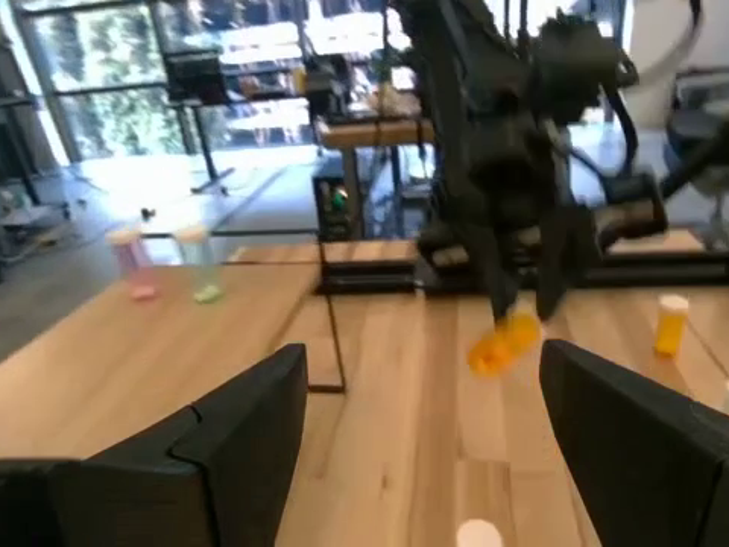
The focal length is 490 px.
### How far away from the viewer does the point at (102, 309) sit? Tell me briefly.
About 43.0cm.

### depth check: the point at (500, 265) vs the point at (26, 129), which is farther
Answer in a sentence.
The point at (26, 129) is the farther one.

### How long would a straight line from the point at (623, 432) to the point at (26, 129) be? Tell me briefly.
Around 504.1cm, point to point.

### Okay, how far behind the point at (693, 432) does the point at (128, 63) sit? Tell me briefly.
Something like 446.9cm.

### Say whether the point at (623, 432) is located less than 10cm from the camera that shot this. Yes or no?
Yes

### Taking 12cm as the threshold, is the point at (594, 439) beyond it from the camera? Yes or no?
No

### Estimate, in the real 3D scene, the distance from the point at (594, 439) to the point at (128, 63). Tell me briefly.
Approximately 533.3cm.

